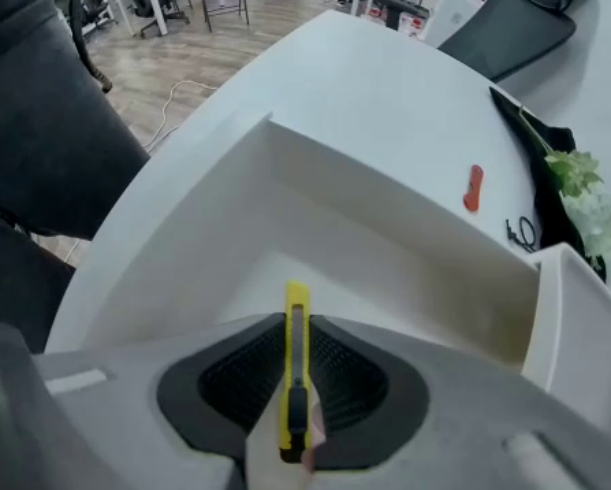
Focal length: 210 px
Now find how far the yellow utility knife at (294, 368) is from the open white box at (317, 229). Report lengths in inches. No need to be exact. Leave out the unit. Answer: 5
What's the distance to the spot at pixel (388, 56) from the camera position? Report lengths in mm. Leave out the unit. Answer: 213
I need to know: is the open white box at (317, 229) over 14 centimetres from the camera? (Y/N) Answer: Y
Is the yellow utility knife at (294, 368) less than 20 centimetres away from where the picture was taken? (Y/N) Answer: Y
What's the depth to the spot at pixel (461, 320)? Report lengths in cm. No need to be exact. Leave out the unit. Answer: 17
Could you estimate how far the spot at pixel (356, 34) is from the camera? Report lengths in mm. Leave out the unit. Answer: 226
